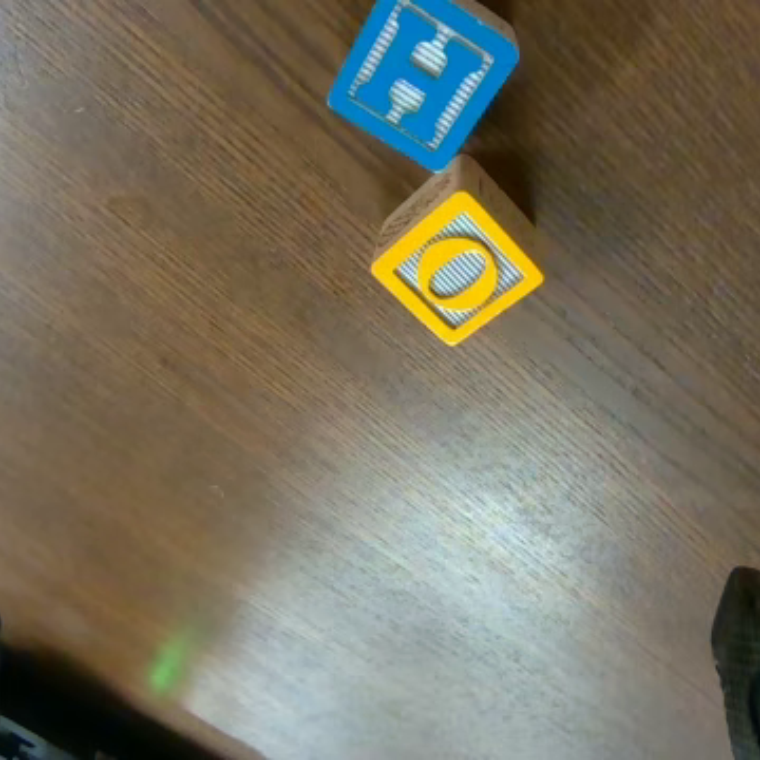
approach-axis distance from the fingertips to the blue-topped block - 0.081 metres
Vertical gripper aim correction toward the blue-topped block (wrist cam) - Up
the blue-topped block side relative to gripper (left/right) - Right
